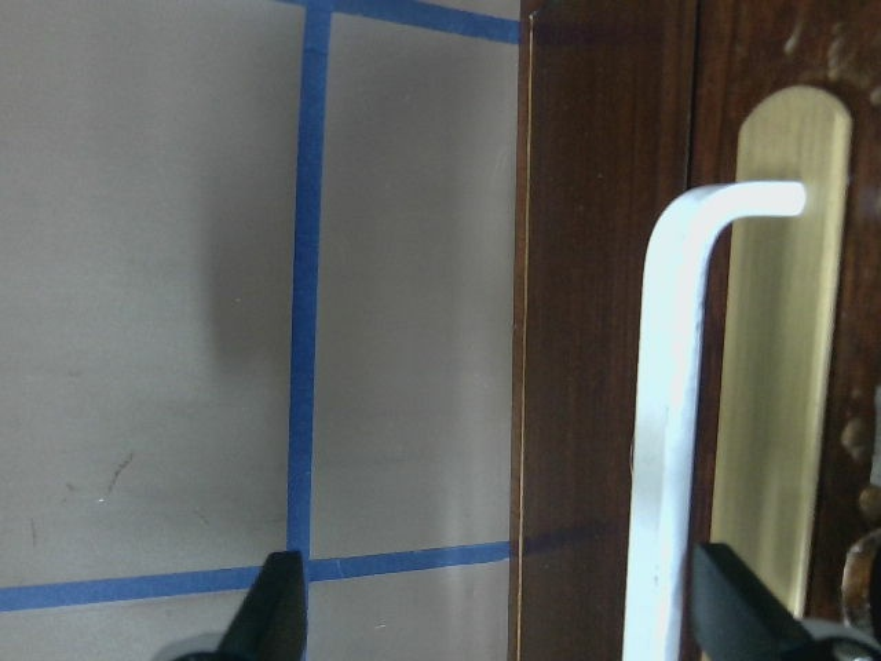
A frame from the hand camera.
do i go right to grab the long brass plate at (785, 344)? Yes
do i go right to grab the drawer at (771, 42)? Yes
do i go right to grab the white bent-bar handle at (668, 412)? Yes
